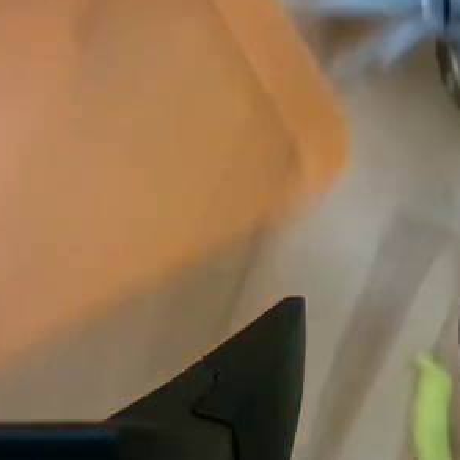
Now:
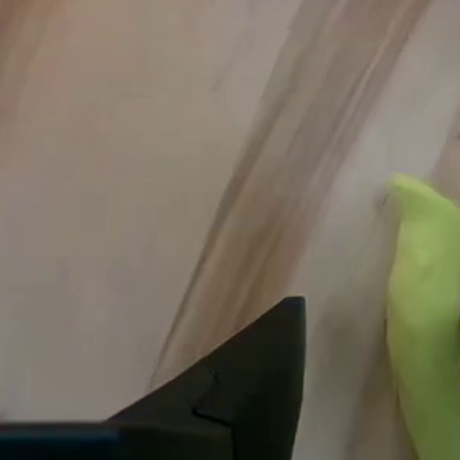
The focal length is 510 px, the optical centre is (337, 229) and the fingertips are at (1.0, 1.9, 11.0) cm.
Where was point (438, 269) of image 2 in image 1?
[434, 404]
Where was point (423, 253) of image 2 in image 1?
[429, 393]
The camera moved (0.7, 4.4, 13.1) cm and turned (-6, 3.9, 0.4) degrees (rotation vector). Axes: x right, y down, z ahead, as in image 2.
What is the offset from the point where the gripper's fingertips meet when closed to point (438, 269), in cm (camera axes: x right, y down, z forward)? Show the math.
In image 1: (434, 404)
Lens distortion: small
Corrected for the turn = (434, 404) rotated by (6, -3.9, -0.4) degrees = (397, 344)
Disparity in y = 344 - 269 = 75 px
Pixels from centre = 344 - 229 = 115 px
Depth = (focal length * move down - pixels from centre * move ahead) / disparity = (510 * 4.4 - 115 * 13.1) / 75 = (2244 - 1506.5) / 75 = 737.5 / 75 = 9.8 cm
Right of the camera = (x - centre x) * depth / focal length = (438 - 337) * 9.8 / 510 = 1.9 cm
Down from the camera = (y - centre y) * depth / focal length = (269 - 229) * 9.8 / 510 = 0.8 cm
From the fingertips = (right, down, depth) - fingertips = (1.9, 0.8, 9.8) - (1.0, 1.9, 11.0) = (0.9, -1.1, -1.2) cm
Would closing now pinch that exact spot? maybe
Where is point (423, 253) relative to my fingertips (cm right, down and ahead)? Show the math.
In image 1: (429, 393)
Lens distortion: small
Corrected for the turn = (429, 393) rotated by (6, -3.9, -0.4) degrees = (392, 334)
Disparity in y = 334 - 253 = 81 px
Pixels from centre = 334 - 229 = 105 px
Depth = (focal length * move down - pixels from centre * move ahead) / disparity = (510 * 4.4 - 105 * 13.1) / 81 = (2244 - 1375.5) / 81 = 868.5 / 81 = 10.7 cm
Right of the camera = (x - centre x) * depth / focal length = (423 - 337) * 10.7 / 510 = 1.8 cm
Down from the camera = (y - centre y) * depth / focal length = (253 - 229) * 10.7 / 510 = 0.5 cm
From the fingertips = (right, down, depth) - fingertips = (1.8, 0.5, 10.7) - (1.0, 1.9, 11.0) = (0.8, -1.4, -0.3) cm
Would closing now pinch that exact spot? maybe
